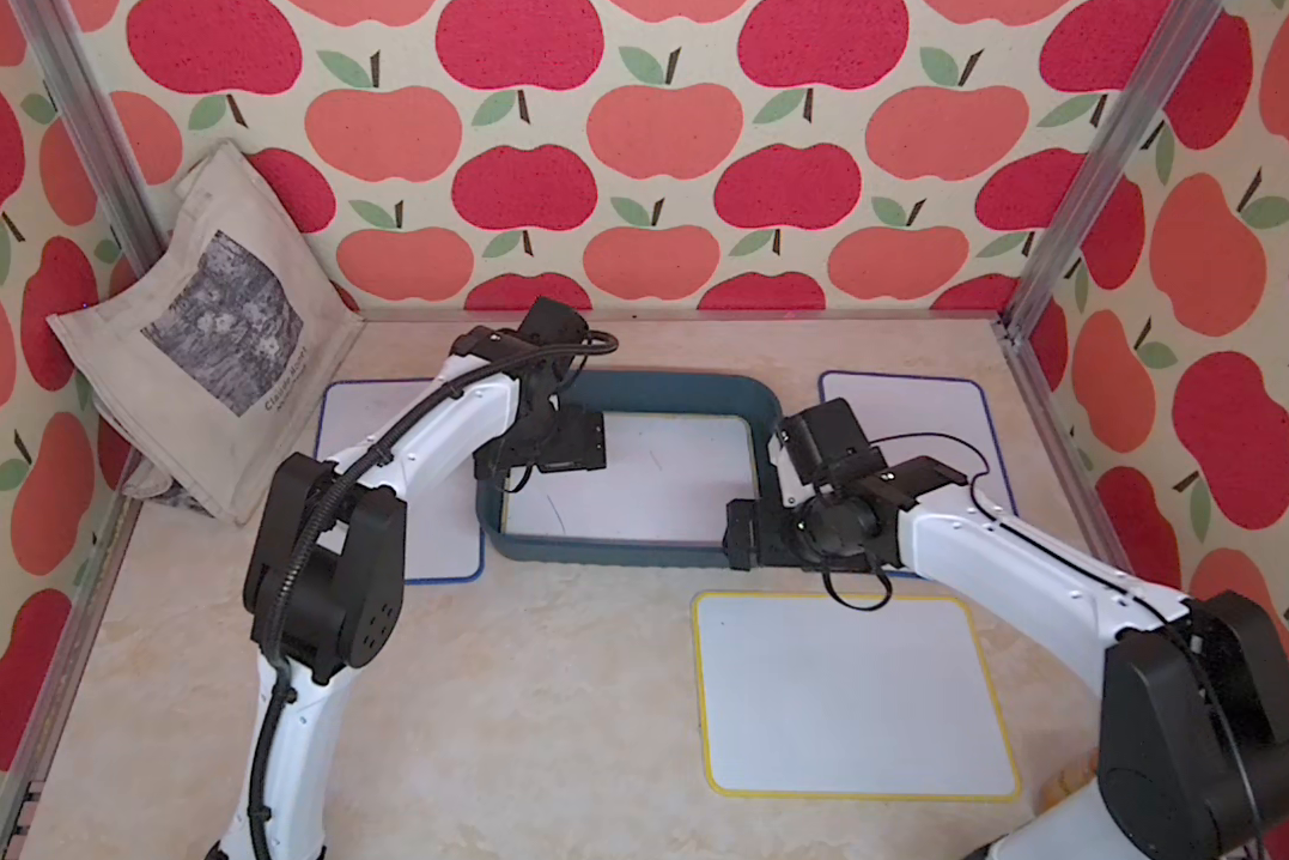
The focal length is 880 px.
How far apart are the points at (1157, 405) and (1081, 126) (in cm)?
34.0
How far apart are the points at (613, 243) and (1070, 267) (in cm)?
60.3
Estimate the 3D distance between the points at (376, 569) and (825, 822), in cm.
53.5
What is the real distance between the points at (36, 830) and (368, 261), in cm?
74.1
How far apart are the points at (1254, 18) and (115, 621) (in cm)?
131.5
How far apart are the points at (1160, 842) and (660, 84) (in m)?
0.843
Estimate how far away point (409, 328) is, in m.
1.217
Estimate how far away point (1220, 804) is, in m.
0.450
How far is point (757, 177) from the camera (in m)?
1.127
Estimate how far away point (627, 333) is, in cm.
121.7
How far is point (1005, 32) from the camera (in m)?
0.968
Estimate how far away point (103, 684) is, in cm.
89.9
